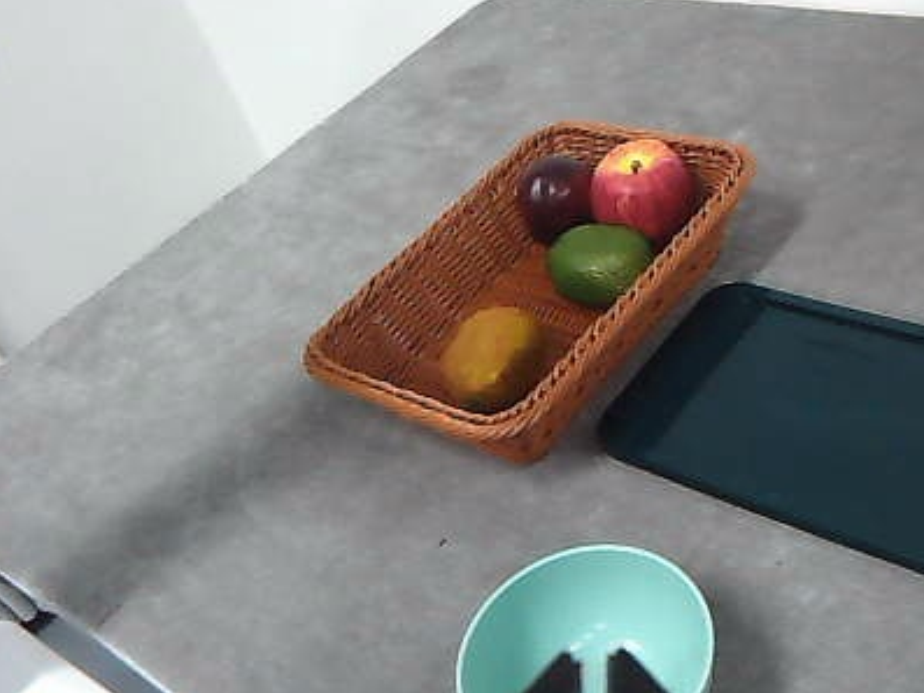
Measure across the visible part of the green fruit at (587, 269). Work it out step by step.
True size ≈ 6.0 cm
Opposite edges: (563, 297), (625, 227)
Apparent size = √((625 − 563)² + (297 − 227)²) = 94 px
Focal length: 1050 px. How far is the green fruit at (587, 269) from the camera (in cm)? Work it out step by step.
Distance = focal length × true size ÷ apparent size = 1050 × 6.0 ÷ 94 = 67.0 cm
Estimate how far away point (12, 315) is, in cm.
154.7
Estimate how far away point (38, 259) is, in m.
1.545
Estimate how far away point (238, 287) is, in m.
0.862
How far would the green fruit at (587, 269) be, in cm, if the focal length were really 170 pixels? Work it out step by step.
Distance = focal length × true size ÷ apparent size = 170 × 6.0 ÷ 94 = 10.9 cm
